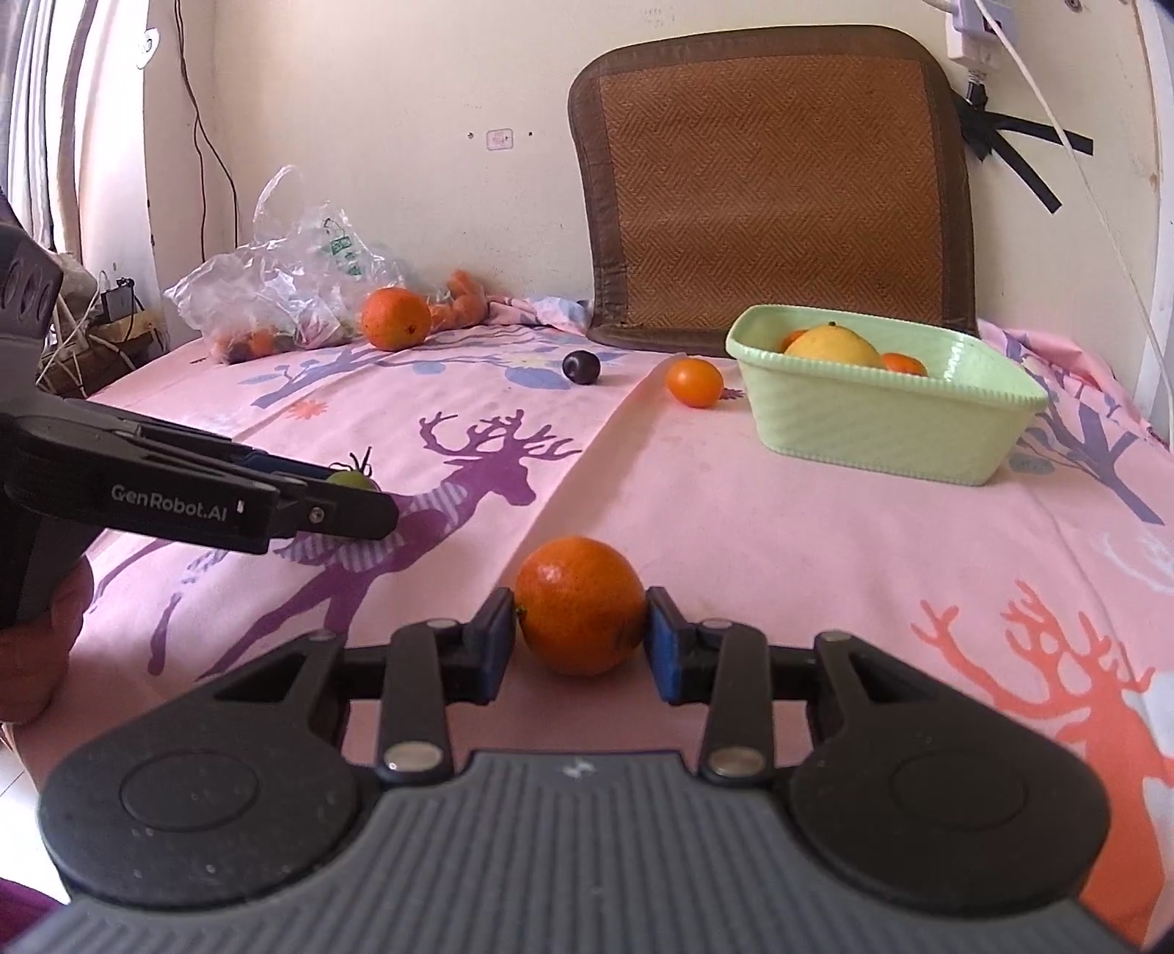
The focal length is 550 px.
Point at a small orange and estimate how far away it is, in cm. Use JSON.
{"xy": [580, 613], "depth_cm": 11.9}
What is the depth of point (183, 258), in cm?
69.9
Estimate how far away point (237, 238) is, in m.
0.75
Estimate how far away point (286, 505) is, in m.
0.15
